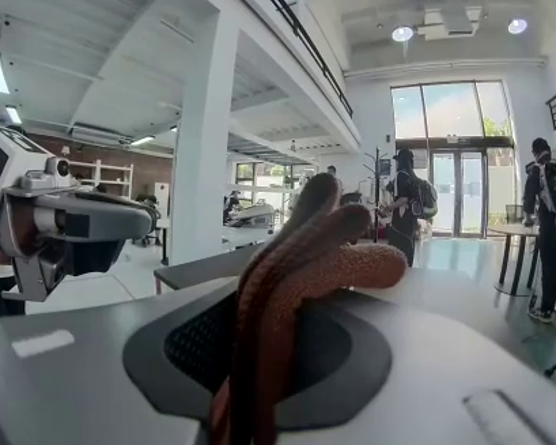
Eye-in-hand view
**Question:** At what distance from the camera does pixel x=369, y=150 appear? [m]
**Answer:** Roughly 5.42 metres.

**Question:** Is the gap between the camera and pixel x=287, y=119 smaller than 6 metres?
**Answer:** Yes.

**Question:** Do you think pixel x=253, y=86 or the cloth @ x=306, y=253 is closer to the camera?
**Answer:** The cloth @ x=306, y=253.

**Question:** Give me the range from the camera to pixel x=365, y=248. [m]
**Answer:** Roughly 0.09 metres.

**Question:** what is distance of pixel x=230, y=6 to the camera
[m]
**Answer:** Roughly 0.96 metres.

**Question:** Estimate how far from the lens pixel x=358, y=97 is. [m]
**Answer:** Roughly 5.27 metres.

